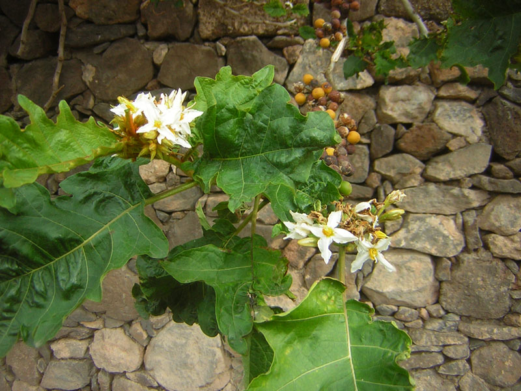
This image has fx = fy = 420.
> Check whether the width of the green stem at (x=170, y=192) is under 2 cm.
Yes.
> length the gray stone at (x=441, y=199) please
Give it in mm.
204 mm.
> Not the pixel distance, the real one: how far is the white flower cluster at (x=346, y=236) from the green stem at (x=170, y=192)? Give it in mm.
210 mm.
